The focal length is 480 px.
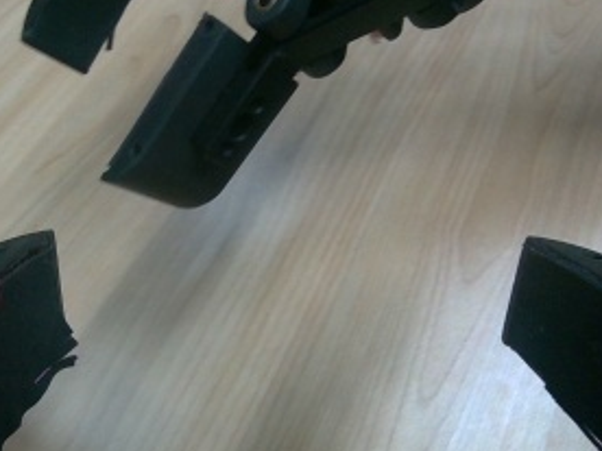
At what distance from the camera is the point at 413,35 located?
30.1 centimetres

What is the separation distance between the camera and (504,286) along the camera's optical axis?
0.22 meters

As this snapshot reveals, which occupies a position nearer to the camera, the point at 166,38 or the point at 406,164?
the point at 406,164

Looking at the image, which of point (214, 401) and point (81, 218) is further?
point (81, 218)

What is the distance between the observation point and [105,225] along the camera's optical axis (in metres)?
0.23

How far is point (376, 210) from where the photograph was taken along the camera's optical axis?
24.1cm

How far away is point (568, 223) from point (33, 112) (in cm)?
29.4

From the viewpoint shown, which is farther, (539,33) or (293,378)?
(539,33)

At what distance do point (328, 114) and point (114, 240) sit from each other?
13.5cm

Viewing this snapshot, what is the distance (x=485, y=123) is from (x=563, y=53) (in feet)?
0.24

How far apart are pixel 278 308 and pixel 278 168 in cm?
7.7

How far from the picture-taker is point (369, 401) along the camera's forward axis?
197 mm

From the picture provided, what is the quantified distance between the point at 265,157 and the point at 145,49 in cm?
11.7

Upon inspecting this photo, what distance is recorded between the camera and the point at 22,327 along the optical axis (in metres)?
0.06

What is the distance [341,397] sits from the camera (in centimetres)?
19.7

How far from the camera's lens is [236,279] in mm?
221

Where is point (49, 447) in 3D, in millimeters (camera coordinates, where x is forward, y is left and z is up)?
(182, 104, -93)

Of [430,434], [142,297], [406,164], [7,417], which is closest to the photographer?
[7,417]

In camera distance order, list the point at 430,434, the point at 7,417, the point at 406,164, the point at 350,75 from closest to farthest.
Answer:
the point at 7,417, the point at 430,434, the point at 406,164, the point at 350,75

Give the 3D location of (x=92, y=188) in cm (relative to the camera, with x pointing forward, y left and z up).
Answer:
(24.2, 11.2, 2.0)

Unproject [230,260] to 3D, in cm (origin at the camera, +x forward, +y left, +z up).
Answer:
(22.5, 3.4, -1.7)

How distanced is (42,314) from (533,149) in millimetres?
255

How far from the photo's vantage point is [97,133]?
260 millimetres
